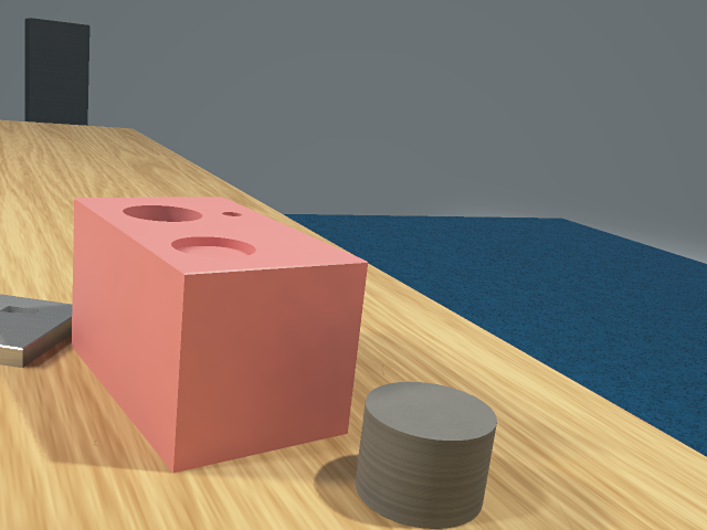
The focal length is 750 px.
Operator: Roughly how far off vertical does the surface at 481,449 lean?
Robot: 0 degrees
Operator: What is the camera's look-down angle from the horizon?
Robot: 14 degrees
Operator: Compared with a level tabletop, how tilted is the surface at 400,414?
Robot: 0 degrees
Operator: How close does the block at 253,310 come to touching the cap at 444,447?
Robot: 2 centimeters
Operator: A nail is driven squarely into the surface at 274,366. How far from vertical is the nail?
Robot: 90 degrees
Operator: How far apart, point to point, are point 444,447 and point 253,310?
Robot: 8 centimeters
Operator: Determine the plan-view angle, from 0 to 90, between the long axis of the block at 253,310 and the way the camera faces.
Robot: 37 degrees
